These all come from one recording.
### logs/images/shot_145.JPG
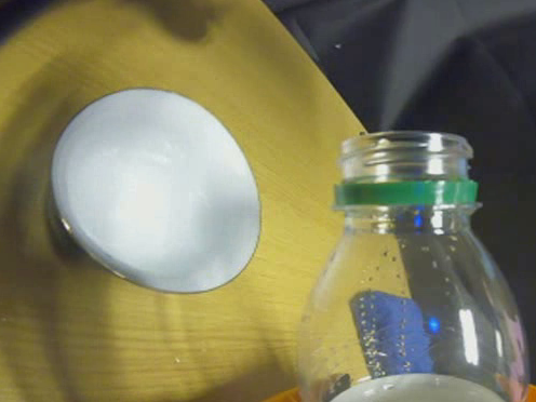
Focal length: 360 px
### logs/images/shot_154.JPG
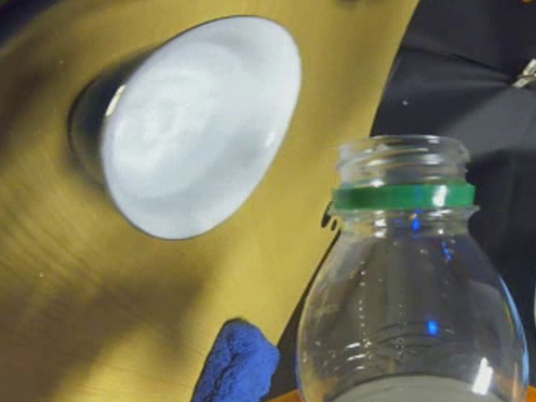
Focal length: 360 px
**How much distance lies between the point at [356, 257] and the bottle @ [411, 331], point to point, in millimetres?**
24

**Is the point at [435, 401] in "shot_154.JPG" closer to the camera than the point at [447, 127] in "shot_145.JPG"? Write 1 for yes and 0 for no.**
1

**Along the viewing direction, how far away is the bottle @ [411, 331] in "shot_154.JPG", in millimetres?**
71

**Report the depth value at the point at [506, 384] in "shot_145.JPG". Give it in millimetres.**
63

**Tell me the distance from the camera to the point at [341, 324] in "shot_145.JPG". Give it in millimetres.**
80

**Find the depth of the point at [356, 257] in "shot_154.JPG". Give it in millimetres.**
84

